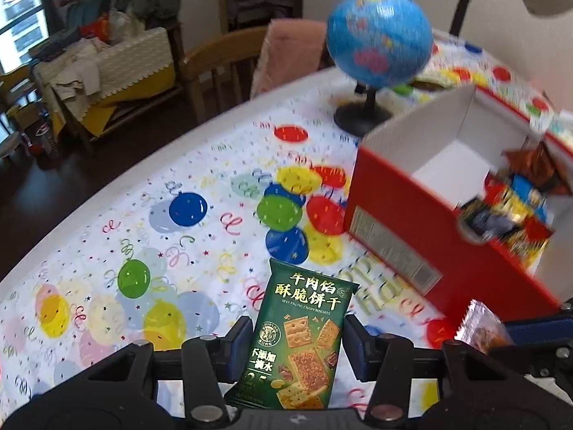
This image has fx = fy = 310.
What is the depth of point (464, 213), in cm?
24.6
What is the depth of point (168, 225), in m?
0.312
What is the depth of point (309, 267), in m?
0.287
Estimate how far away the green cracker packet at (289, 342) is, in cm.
15.5
